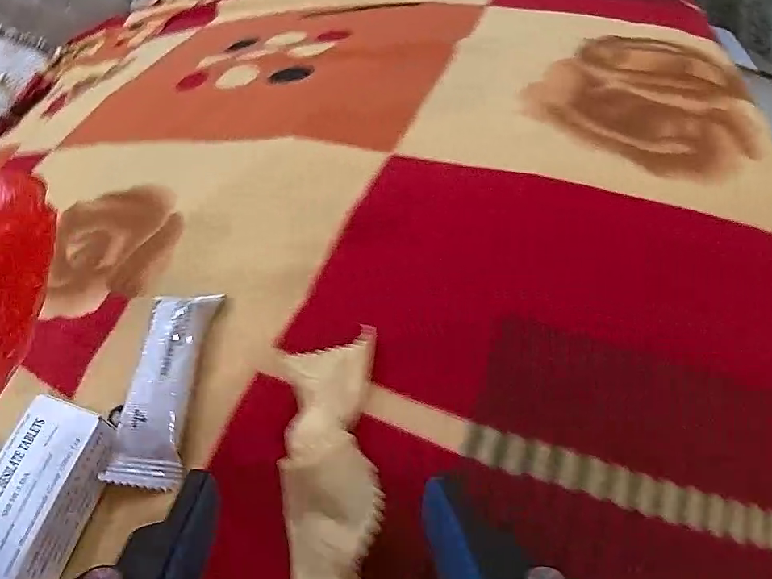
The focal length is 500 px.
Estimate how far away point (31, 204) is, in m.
0.08
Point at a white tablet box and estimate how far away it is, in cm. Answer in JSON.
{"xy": [27, 503], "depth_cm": 15.1}
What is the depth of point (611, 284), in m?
0.16
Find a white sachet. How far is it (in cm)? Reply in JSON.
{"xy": [164, 390], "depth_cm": 17.2}
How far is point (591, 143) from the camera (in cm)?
20.5
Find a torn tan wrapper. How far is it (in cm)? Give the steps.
Pixel: (329, 471)
Opposite edges: (282, 490), (380, 485)
Span in the image = √((380 − 282)² + (490 − 485)²) = 98 px
True span ≈ 2.9 cm
Distance from the camera = focal length × true span ÷ span in the image = 500 × 2.9 ÷ 98 = 14.8 cm
